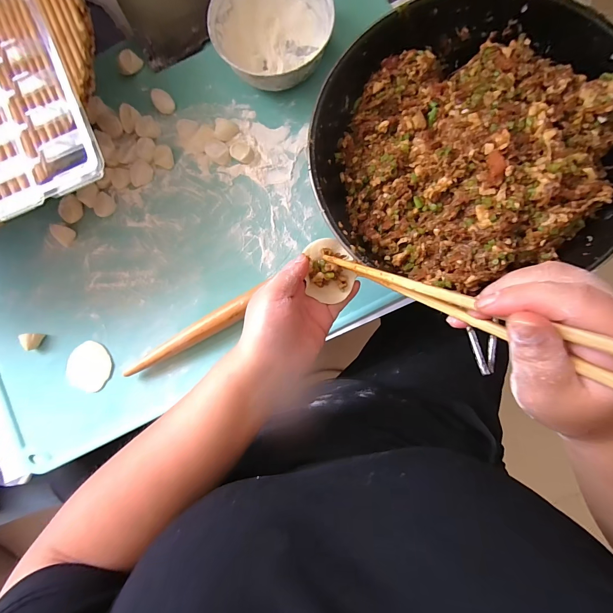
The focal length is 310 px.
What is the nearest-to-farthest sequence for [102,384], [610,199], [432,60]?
1. [610,199]
2. [432,60]
3. [102,384]

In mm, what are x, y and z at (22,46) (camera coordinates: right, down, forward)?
(-283, -259, 311)

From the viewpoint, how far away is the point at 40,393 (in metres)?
0.408

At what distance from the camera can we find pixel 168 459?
23.3cm

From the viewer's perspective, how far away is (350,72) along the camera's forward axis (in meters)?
0.332

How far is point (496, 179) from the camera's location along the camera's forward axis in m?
0.290

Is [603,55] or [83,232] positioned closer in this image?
[603,55]

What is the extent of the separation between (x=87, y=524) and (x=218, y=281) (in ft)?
0.866

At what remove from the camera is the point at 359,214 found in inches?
13.86

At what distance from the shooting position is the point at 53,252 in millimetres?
421

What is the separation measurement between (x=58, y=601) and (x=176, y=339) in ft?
0.755

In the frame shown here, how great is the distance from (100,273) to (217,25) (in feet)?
1.126

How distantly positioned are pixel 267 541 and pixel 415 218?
0.312 meters

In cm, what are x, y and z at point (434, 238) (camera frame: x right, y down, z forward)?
(13.7, -7.3, 33.3)

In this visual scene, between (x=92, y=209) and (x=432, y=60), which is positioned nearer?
(x=432, y=60)

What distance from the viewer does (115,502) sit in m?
0.224

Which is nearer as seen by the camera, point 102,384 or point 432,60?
point 432,60

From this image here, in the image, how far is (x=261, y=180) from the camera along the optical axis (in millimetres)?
405

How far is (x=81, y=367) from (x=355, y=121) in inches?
17.82

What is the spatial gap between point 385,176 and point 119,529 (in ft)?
1.249

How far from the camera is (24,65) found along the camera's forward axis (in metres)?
0.313

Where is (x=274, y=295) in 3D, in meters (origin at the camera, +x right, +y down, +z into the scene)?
(-0.026, -0.009, 0.252)

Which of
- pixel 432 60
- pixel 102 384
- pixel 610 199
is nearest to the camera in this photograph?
pixel 610 199
